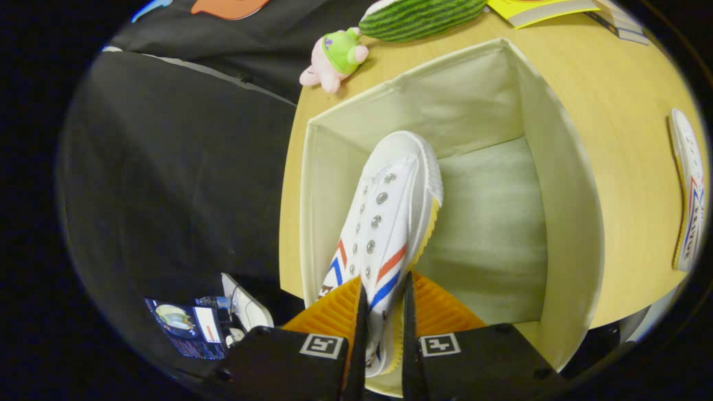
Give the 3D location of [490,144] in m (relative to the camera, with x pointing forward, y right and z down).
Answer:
(0.245, 0.172, -0.083)

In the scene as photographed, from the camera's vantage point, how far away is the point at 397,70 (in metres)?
0.39

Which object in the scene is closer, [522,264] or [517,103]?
[517,103]

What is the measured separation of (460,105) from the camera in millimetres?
173

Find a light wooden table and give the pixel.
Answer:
(611, 96)

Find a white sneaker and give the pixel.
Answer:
(389, 212)

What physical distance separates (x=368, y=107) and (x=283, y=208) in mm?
472

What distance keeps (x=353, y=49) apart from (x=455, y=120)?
36.3 cm

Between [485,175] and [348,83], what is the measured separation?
425mm

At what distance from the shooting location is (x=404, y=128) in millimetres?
216

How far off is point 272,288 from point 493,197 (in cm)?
112.8

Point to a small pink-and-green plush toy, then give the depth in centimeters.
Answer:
(335, 56), 39.7 centimeters

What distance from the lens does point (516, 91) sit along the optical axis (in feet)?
0.46

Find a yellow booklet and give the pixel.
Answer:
(536,0)

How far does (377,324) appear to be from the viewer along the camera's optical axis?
10.5 cm

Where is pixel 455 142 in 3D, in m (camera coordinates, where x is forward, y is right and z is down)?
(0.243, 0.118, -0.081)

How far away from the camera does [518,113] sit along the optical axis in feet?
0.56

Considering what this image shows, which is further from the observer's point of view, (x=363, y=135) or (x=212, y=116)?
(x=212, y=116)

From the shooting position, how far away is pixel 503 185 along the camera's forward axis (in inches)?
9.19

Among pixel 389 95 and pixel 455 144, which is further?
pixel 455 144

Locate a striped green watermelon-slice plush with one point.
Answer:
[423, 10]

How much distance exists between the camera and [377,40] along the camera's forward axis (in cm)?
45.4

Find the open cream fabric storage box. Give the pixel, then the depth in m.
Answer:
[557, 164], 0.114 m
